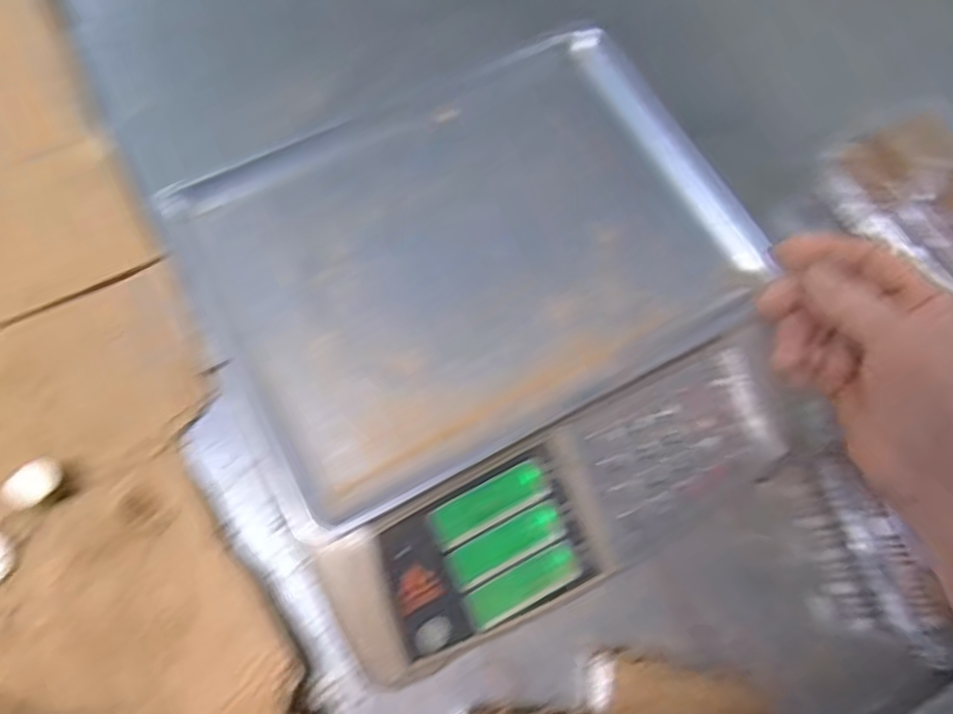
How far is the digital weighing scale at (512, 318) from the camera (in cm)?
49.4
